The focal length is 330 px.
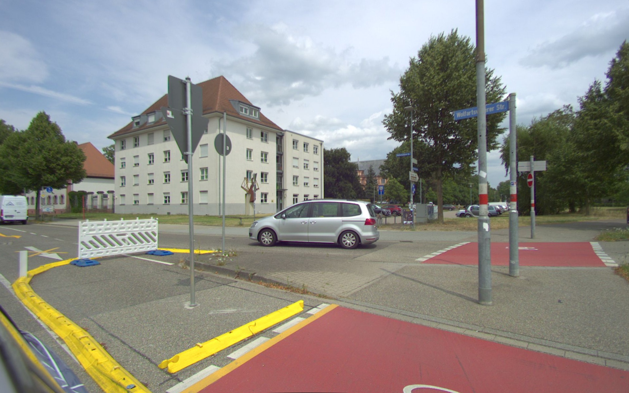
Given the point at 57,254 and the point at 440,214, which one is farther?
the point at 440,214

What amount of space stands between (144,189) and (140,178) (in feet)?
6.41

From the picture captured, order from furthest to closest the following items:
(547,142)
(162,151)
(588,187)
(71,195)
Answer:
(71,195) → (162,151) → (547,142) → (588,187)

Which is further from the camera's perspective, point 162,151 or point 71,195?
point 71,195

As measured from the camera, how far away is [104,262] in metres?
8.76

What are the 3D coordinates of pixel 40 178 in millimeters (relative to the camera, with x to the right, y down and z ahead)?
(-27989, -1724, 34024)

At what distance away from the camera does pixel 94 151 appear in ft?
220

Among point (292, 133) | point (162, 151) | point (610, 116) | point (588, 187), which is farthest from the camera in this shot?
point (292, 133)

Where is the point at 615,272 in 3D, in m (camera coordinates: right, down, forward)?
(6.27, 1.54, 6.70)

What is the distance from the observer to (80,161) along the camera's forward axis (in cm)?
3581

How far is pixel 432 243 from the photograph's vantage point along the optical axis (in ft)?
42.3

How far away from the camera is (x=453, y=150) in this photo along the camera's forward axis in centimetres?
2057

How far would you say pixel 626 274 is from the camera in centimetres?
648

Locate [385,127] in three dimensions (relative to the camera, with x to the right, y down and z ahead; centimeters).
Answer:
(486, -420, 2091)

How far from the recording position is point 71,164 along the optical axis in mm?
34585

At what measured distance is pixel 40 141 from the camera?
34123mm

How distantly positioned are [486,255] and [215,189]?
1273 inches

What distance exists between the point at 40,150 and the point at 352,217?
36840 mm

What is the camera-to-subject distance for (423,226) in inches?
831

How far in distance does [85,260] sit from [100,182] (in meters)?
66.6

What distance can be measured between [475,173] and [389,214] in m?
12.5

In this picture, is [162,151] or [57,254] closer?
[57,254]

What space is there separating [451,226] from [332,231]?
12525 mm
